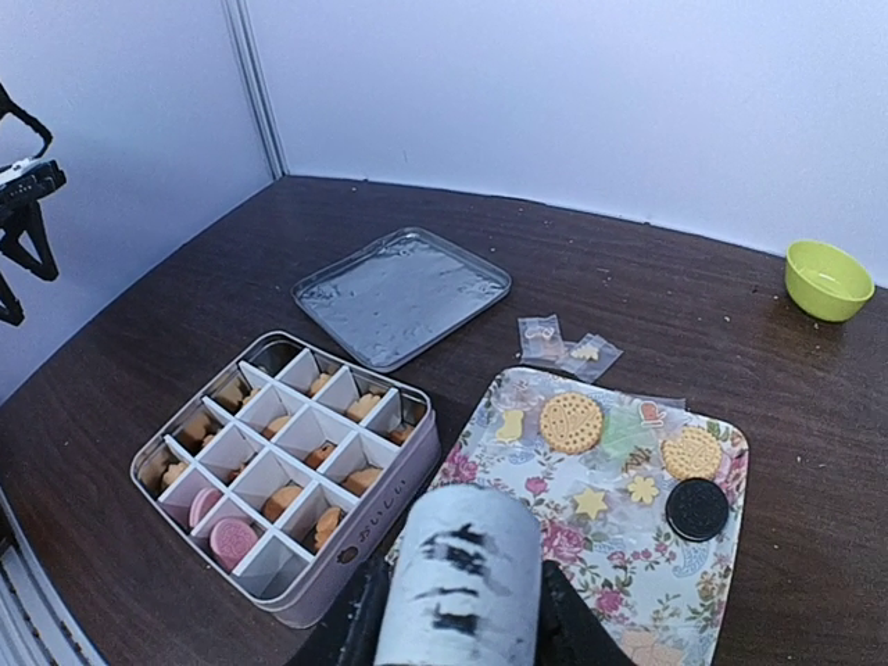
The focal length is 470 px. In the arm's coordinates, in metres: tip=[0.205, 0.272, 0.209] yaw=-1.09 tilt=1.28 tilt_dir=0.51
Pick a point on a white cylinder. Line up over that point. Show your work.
White cylinder: pixel (464, 597)
Where the gripper would land: (458, 581)
Gap right in the image ≈ 0.003 m
Gap up in the image ≈ -0.011 m
Image right, in the arm's axes = (cos(yaw), sin(yaw)) = (cos(-1.09), sin(-1.09)) = (0.462, -0.887)
Image up, in the arm's axes = (-sin(yaw), cos(yaw)) = (0.887, 0.462)
Move = gap right × image right + gap up × image up = 0.003 × (0.462, -0.887) + (-0.011) × (0.887, 0.462) = (-0.008, -0.008) m
Goal = tip + move = (0.205, 0.272) + (-0.008, -0.008) = (0.197, 0.264) m
Distance to move = √((-0.008)² + (-0.008)²) = 0.011 m
Lined up before the move (within 0.02 m)? 0.011 < 0.02, so yes
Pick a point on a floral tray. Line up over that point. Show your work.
Floral tray: pixel (655, 588)
Where the gripper would land: (458, 581)
Gap right in the image ≈ 0.105 m
Gap up in the image ≈ 0.047 m
Image right, in the arm's axes = (cos(yaw), sin(yaw)) = (cos(-1.09), sin(-1.09)) = (0.462, -0.887)
Image up, in the arm's axes = (-sin(yaw), cos(yaw)) = (0.887, 0.462)
Move = gap right × image right + gap up × image up = 0.105 × (0.462, -0.887) + 0.047 × (0.887, 0.462) = (0.090, -0.071) m
Goal = tip + move = (0.205, 0.272) + (0.090, -0.071) = (0.295, 0.201) m
Distance to move = √(0.090² + (-0.071)²) = 0.115 m
Lined up before the move (within 0.02 m)? 0.115 ≥ 0.02, so no
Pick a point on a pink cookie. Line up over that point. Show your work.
Pink cookie: pixel (232, 537)
Where the gripper would land: (458, 581)
Gap right in the image ≈ -0.168 m
Gap up in the image ≈ 0.080 m
Image right, in the arm's axes = (cos(yaw), sin(yaw)) = (cos(-1.09), sin(-1.09)) = (0.462, -0.887)
Image up, in the arm's axes = (-sin(yaw), cos(yaw)) = (0.887, 0.462)
Move = gap right × image right + gap up × image up = -0.168 × (0.462, -0.887) + 0.080 × (0.887, 0.462) = (-0.007, 0.186) m
Goal = tip + move = (0.205, 0.272) + (-0.007, 0.186) = (0.198, 0.458) m
Distance to move = √((-0.007)² + 0.186²) = 0.186 m
Lined up before the move (within 0.02 m)? 0.186 ≥ 0.02, so no
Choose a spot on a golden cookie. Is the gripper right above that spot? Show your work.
Golden cookie: pixel (572, 422)
Where the gripper would land: (458, 581)
Gap right in the image ≈ 0.067 m
Gap up in the image ≈ 0.178 m
Image right, in the arm's axes = (cos(yaw), sin(yaw)) = (cos(-1.09), sin(-1.09)) = (0.462, -0.887)
Image up, in the arm's axes = (-sin(yaw), cos(yaw)) = (0.887, 0.462)
Move = gap right × image right + gap up × image up = 0.067 × (0.462, -0.887) + 0.178 × (0.887, 0.462) = (0.189, 0.023) m
Goal = tip + move = (0.205, 0.272) + (0.189, 0.023) = (0.394, 0.295) m
Distance to move = √(0.189² + 0.023²) = 0.190 m
Lined up (within 0.02 m)? 0.190 ≥ 0.02, so no
